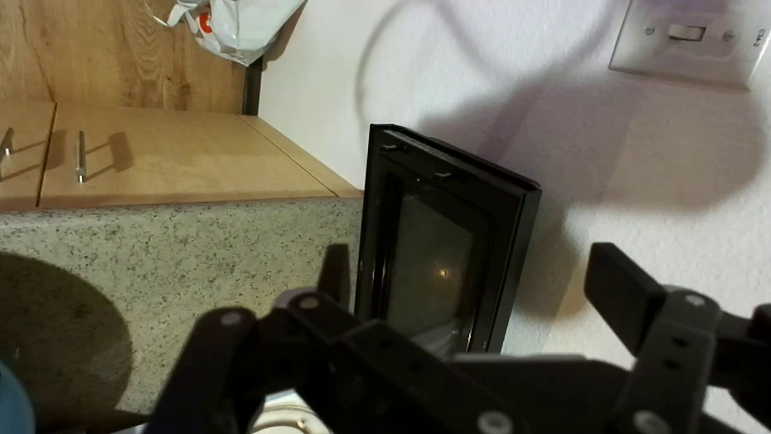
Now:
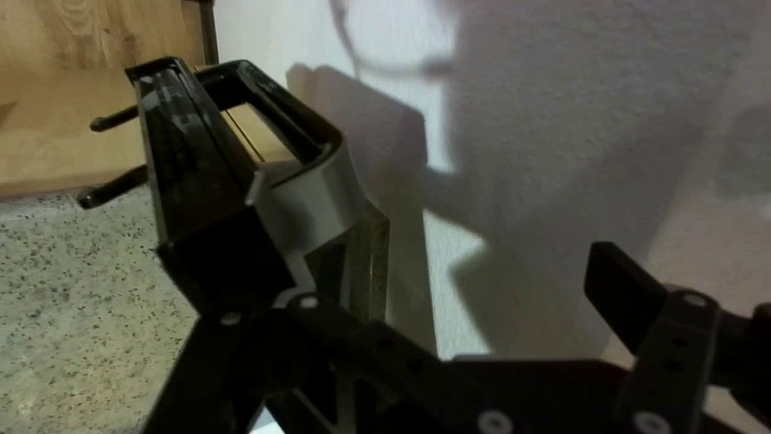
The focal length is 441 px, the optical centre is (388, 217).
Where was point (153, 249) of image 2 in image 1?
[287, 245]
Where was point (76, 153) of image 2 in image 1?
[206, 177]
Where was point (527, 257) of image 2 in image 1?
[541, 252]
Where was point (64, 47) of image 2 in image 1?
[132, 88]
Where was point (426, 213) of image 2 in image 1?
hidden
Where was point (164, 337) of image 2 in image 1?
hidden
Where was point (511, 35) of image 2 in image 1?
[540, 146]
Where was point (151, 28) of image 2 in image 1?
[204, 80]
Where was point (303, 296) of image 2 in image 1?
on the gripper
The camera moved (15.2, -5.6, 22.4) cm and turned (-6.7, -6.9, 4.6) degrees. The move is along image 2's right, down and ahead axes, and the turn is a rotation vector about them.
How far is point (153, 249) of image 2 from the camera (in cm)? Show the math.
In image 1: (287, 245)
Lens distortion: small
With the camera's turn undone = (287, 245) rotated by (6.7, 6.9, -4.6) degrees = (342, 199)
Parallax in x = 342 − 153 = 189 px
Pixels from centre = 342 − 388 = -46 px
Depth = (focal length × move right − pixels from centre × move ahead) / parallax = (441 × 15.2 − (-46) × 22.4) / 189 = (6703.2 − (-1030.4)) / 189 = 7733.6 / 189 = 40.9 cm
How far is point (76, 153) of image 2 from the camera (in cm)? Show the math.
In image 1: (206, 177)
Lens distortion: small
With the camera's turn undone = (206, 177) rotated by (6.7, 6.9, -4.6) degrees = (259, 139)
Parallax in x = 259 − 76 = 183 px
Pixels from centre = 259 − 388 = -129 px
Depth = (focal length × move right − pixels from centre × move ahead) / parallax = (441 × 15.2 − (-129) × 22.4) / 183 = (6703.2 − (-2889.6)) / 183 = 9592.8 / 183 = 52.4 cm
